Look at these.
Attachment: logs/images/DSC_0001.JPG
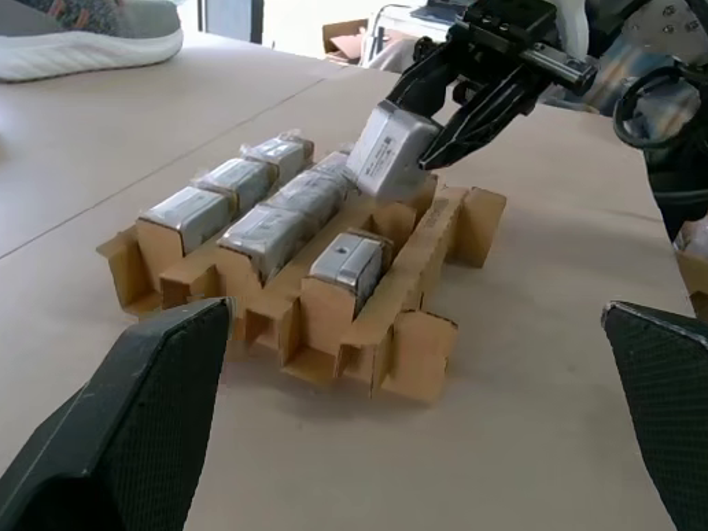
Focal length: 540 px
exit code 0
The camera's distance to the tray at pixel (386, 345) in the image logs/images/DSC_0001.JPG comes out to 0.224 metres.
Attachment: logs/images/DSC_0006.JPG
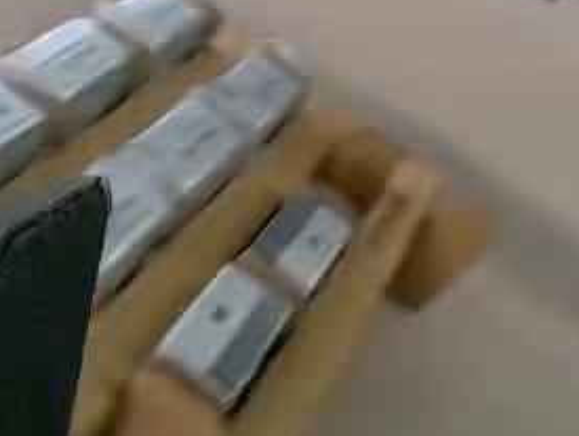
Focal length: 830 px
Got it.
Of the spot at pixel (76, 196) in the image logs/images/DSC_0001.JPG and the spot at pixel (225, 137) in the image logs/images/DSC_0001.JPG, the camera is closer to the spot at pixel (76, 196) in the image logs/images/DSC_0001.JPG.
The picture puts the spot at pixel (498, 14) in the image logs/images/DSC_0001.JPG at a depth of 0.277 metres.
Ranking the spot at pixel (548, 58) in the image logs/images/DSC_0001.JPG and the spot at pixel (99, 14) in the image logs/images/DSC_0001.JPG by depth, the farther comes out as the spot at pixel (99, 14) in the image logs/images/DSC_0001.JPG.
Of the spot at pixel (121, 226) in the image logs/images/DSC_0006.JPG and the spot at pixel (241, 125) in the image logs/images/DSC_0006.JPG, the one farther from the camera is the spot at pixel (241, 125) in the image logs/images/DSC_0006.JPG.
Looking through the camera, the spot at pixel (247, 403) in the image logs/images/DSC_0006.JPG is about 0.219 metres away.
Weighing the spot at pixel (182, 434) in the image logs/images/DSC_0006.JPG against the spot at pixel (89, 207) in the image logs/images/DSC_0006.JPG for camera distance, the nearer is the spot at pixel (89, 207) in the image logs/images/DSC_0006.JPG.
